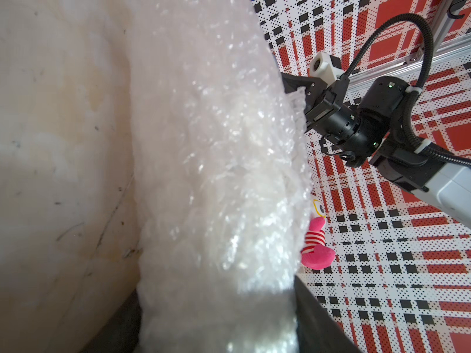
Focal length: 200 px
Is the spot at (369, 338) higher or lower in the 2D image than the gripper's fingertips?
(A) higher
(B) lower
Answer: B
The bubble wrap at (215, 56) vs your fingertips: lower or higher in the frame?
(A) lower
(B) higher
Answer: B
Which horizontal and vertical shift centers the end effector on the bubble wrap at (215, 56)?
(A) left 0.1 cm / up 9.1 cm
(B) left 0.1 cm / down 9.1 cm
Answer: A
